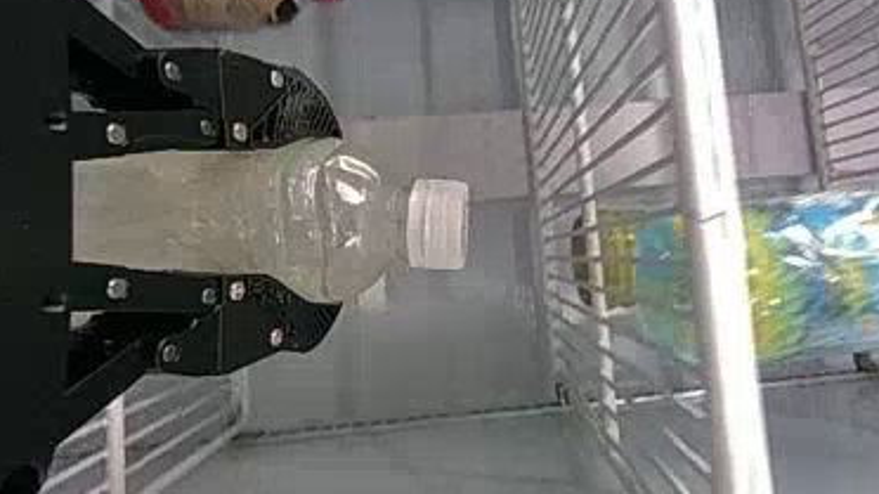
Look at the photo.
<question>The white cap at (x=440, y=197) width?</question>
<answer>1.8 cm</answer>
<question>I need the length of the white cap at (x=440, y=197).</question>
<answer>2.7 cm</answer>
